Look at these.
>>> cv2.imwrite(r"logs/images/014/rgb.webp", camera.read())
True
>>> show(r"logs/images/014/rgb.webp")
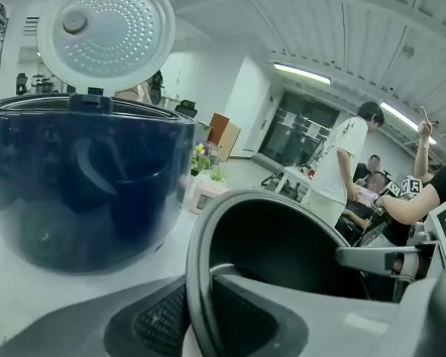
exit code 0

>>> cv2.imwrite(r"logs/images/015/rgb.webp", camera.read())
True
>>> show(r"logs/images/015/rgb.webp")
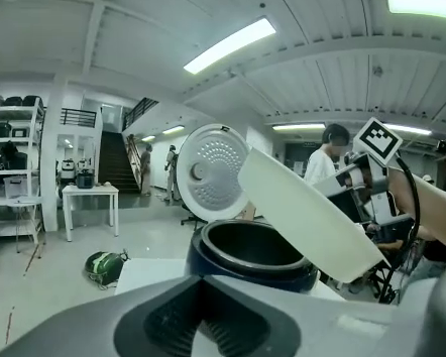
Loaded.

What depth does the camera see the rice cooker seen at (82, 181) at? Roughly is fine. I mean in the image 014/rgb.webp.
Estimated at 0.07 m.
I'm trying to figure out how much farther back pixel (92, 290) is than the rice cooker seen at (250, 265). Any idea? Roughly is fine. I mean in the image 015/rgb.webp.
0.61 m.
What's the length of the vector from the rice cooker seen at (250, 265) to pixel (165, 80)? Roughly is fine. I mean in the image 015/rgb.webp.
3.40 m or so.
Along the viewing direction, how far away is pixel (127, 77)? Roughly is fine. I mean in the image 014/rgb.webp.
I'd estimate 0.25 m.
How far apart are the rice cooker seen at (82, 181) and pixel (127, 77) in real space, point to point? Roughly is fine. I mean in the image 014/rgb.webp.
Best guess: 0.29 m.
